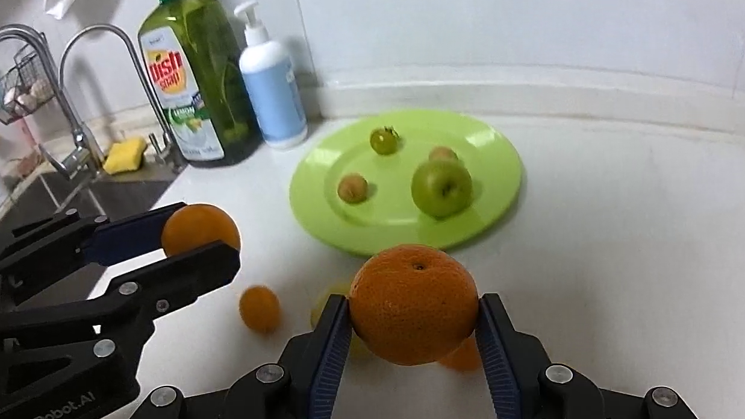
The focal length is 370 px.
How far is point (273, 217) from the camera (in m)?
0.35
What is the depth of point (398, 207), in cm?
33.5
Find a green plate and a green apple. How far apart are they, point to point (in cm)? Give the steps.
Green plate: at (376, 225), depth ~ 31.8 cm
Green apple: at (439, 184), depth ~ 28.9 cm
Gap across the image ~ 6.2 cm
Depth gap = 31.8 - 28.9 = 2.9 cm
Total distance = sqrt(gap across the image**2 + depth gap**2) = sqrt(6.2**2 + 2.9**2) = 6.8 cm
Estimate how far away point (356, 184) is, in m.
0.33
